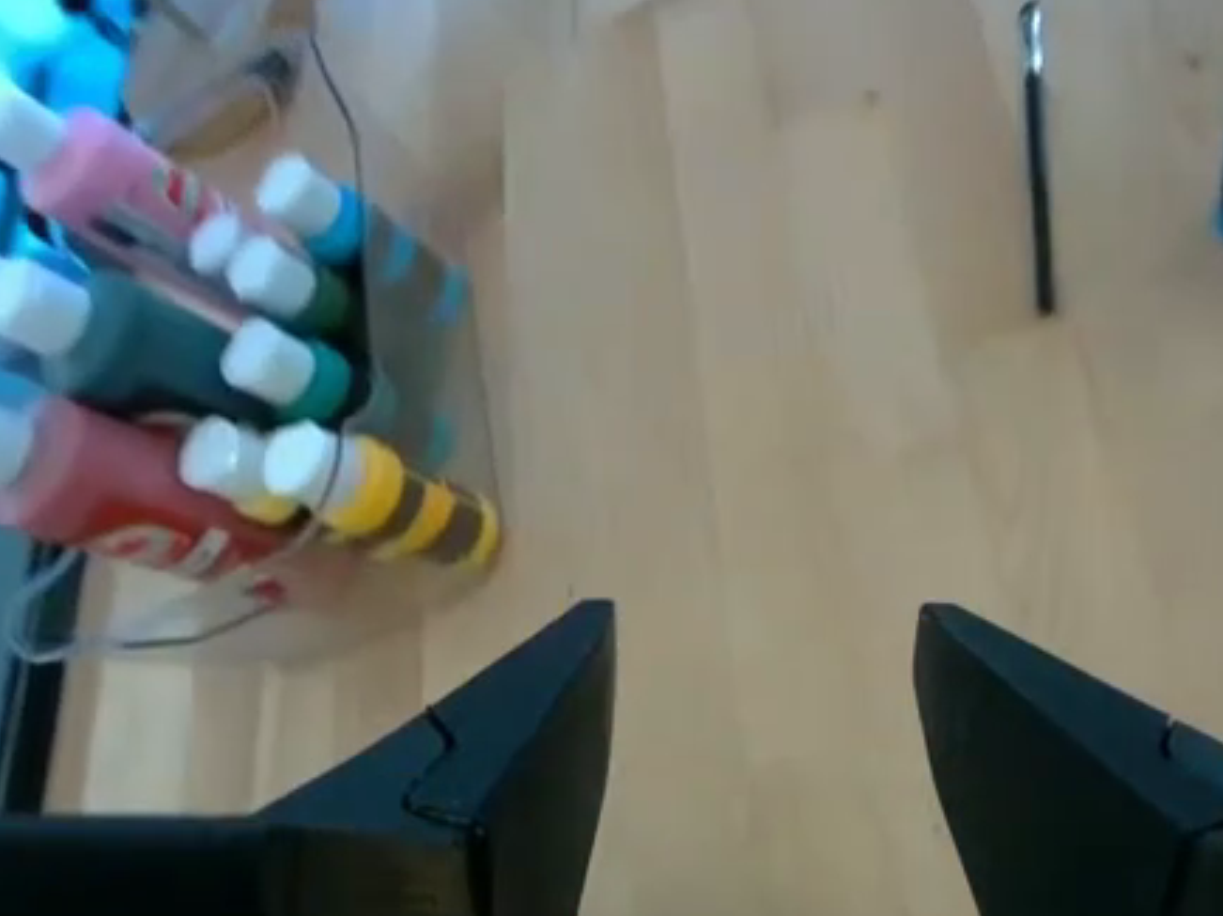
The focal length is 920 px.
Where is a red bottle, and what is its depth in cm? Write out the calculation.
Position in the image: (71, 472)
Edge pixels: (81, 548), (117, 420)
Size in pixels = √((117 − 81)² + (548 − 420)²) = 133 px
Real size ≈ 4.7 cm
Depth = focal length × real size / size in pixels = 920 × 4.7 / 133 = 32.5 cm
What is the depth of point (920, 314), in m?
0.344
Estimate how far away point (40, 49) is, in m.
2.707
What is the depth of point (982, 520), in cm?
30.9
